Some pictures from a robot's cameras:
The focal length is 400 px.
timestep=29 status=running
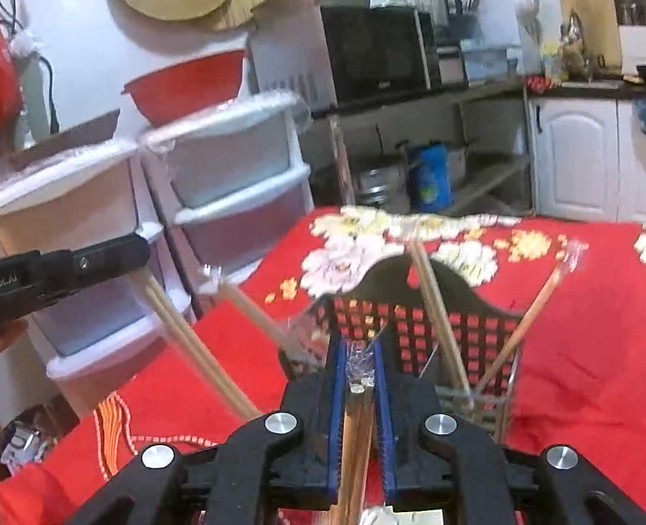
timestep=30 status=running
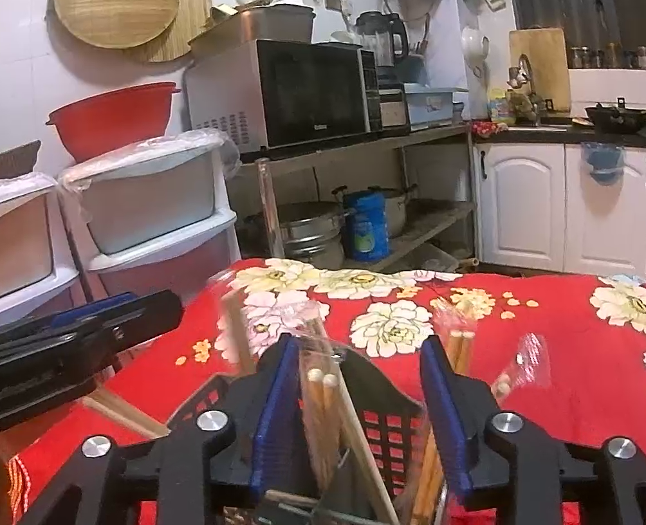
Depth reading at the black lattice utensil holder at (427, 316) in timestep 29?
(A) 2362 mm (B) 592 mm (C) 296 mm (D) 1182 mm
(C)

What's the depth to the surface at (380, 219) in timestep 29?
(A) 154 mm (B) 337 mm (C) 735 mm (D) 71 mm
(C)

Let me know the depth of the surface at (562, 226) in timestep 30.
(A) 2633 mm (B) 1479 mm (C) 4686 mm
(B)

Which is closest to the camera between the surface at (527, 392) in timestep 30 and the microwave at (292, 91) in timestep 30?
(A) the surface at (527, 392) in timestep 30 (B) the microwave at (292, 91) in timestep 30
(A)

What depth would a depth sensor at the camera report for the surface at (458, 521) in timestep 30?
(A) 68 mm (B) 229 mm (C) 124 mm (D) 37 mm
(B)

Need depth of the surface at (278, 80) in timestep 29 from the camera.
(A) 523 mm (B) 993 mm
(B)

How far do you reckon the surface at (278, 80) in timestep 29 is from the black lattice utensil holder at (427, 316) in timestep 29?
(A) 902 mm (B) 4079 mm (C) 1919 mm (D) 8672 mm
(A)

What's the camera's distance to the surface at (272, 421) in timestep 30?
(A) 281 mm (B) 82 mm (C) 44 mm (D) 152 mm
(B)

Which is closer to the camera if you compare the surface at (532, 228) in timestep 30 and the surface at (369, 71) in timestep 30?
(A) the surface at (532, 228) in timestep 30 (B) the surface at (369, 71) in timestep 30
(B)

